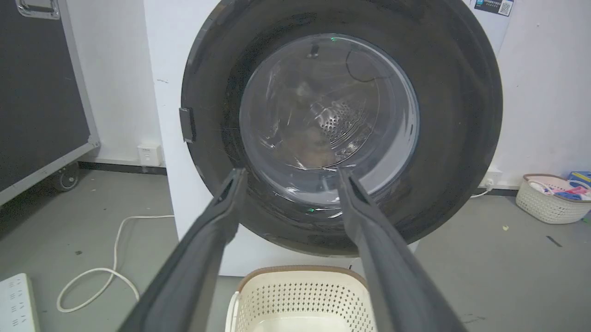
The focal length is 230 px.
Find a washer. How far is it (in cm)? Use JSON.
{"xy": [316, 85], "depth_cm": 43.3}
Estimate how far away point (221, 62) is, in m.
0.365
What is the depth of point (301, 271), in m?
0.531
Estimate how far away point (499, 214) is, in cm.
103.9
